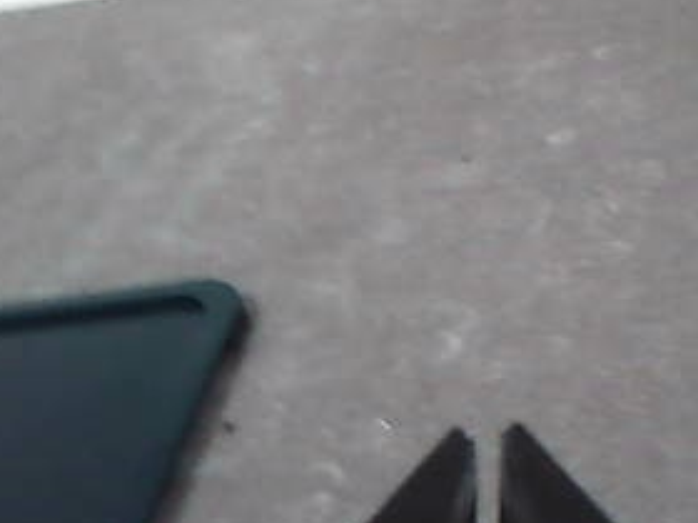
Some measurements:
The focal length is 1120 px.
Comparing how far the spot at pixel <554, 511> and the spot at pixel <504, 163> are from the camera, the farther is the spot at pixel <504, 163>.
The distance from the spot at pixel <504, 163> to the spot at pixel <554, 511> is 0.363 metres.
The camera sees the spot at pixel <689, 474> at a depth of 0.291 metres.
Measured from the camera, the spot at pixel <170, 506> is 0.333 metres away.
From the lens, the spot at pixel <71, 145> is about 0.575 metres away.
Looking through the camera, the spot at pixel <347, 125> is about 0.520 metres away.
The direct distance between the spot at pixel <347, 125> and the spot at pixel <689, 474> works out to 0.274 metres.
